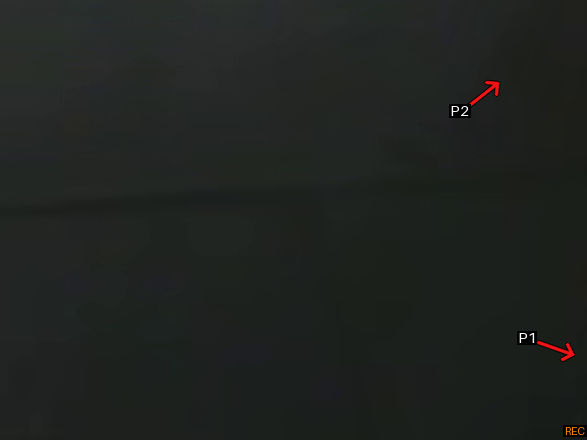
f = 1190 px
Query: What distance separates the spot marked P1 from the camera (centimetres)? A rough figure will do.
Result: I'd estimate 73cm.
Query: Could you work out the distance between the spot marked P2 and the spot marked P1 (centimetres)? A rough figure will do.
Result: I get 31cm.
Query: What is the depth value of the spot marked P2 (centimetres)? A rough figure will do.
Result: Roughly 97cm from the viewpoint.
